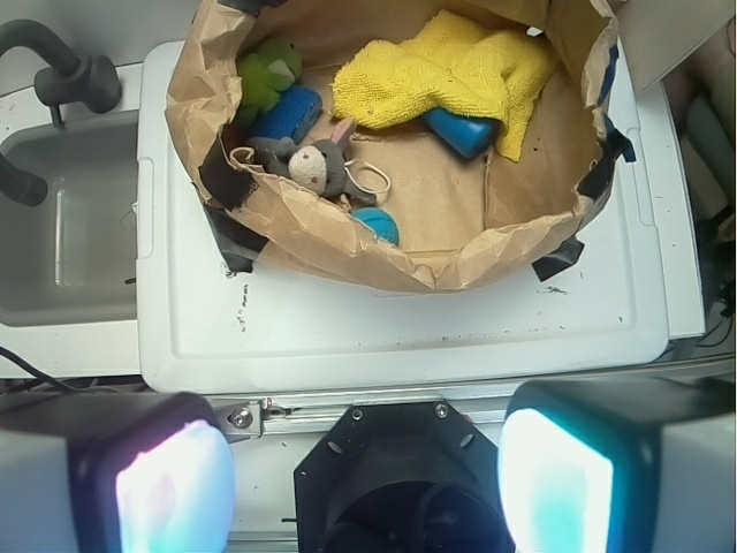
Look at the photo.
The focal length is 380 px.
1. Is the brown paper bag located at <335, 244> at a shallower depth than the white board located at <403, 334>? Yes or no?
yes
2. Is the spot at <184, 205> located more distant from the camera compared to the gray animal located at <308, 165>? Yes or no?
yes
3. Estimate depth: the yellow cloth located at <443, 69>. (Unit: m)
0.262 meters
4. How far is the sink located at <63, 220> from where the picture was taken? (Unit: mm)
389 millimeters
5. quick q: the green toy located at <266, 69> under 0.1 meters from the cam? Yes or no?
no
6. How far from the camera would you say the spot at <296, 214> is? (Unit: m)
0.169 meters
